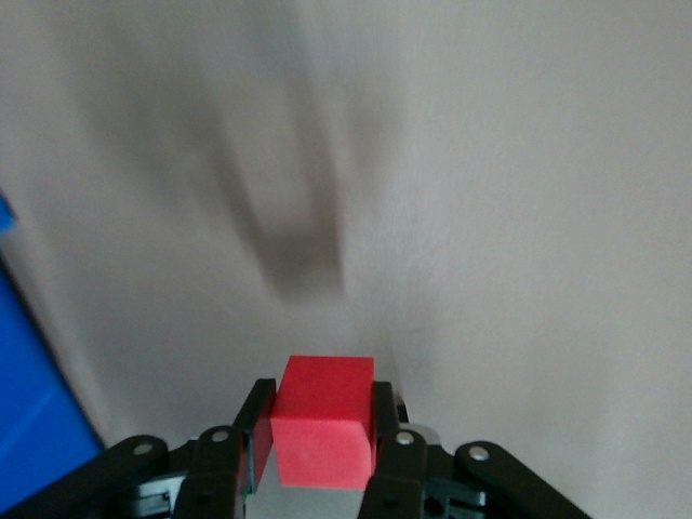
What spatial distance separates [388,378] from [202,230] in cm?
13.8

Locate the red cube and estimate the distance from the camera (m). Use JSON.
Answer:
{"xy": [321, 421], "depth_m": 0.133}

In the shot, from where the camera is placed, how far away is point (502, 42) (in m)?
0.167

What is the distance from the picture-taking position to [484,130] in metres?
0.188

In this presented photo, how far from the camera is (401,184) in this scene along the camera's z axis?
20.1 centimetres

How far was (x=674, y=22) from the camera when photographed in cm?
16.5

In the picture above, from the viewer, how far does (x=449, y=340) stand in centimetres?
24.5

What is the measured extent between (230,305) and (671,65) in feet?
0.760

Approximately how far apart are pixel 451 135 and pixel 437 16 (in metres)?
0.048

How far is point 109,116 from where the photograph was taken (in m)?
0.178

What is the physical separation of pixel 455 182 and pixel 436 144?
22 mm

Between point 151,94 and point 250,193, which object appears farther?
point 250,193

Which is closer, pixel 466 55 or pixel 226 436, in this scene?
pixel 226 436

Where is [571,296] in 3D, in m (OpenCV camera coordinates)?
(0.125, 0.018, 0.234)

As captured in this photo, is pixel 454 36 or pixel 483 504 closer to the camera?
pixel 483 504

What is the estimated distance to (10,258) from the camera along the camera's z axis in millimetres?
210

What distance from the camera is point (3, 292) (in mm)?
211

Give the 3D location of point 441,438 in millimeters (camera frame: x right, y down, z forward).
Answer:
(63, 119, 285)
